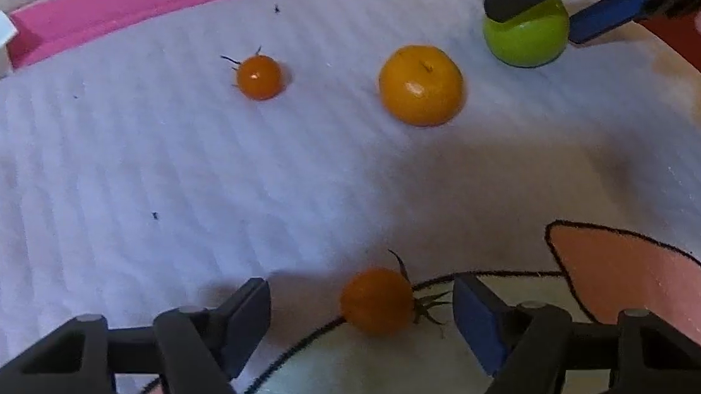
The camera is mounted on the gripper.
Suppose a toss meant for the small orange tomato at (376,300) hit the green fruit at (525,40) instead. Did it go wide to the right or left of the target, as seen by the camera? right
To touch the green fruit at (525,40), would the camera have to travel farther than the small orange tomato at (376,300) is from it? yes
Is this statement true or false: the small orange tomato at (376,300) is not to the right of the green fruit at (525,40)? true
